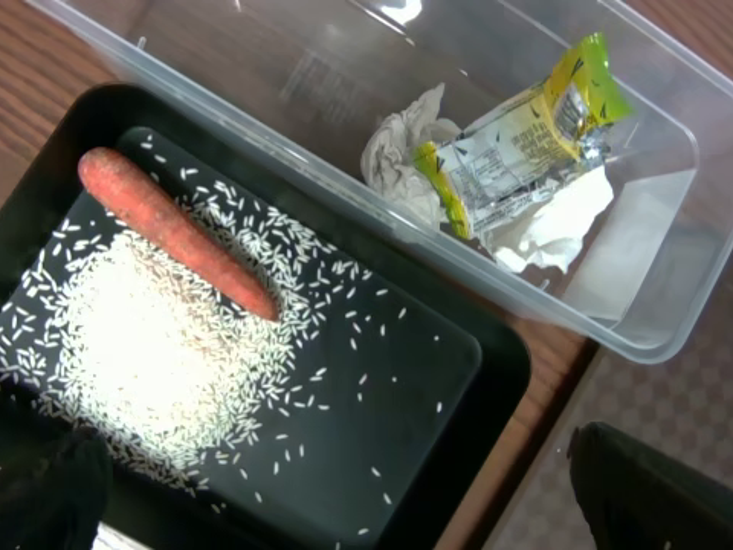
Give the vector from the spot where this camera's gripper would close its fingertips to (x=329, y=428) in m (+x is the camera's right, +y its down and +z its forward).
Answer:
(-0.015, 0.056, 0.194)

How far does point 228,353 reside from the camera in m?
0.276

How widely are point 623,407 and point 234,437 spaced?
0.247 metres

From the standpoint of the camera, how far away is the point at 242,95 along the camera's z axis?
0.281 m

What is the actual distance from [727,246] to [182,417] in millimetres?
283

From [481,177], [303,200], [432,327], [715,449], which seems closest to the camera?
[481,177]

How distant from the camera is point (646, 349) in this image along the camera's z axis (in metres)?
0.220

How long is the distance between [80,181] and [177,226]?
2.54 inches

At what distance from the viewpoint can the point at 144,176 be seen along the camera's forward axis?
0.252 meters

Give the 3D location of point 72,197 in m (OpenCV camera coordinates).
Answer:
(-0.162, -0.042, 0.261)

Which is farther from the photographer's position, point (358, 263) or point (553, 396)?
point (553, 396)

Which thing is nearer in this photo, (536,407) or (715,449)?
(536,407)

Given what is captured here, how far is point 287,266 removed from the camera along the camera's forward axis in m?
0.286

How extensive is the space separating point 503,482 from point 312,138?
0.788 feet

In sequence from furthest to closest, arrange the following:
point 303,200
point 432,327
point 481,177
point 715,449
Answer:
1. point 715,449
2. point 432,327
3. point 303,200
4. point 481,177

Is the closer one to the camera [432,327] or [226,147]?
[226,147]

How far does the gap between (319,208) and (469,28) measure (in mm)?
147

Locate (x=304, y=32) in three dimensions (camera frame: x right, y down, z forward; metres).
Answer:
(-0.037, -0.142, 0.289)

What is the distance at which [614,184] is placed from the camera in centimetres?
31.2

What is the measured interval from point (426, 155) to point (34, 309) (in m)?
0.225

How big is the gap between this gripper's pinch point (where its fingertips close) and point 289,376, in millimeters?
195

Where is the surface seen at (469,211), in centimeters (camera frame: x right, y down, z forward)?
(5.2, -3.3, 25.9)

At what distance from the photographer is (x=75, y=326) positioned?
0.262 metres

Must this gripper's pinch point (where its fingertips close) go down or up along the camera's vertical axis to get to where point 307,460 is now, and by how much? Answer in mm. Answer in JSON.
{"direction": "down", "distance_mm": 74}

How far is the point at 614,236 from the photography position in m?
0.298

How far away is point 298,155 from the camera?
0.191 m

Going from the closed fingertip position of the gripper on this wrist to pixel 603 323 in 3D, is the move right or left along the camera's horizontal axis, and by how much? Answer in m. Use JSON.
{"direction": "right", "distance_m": 0.130}
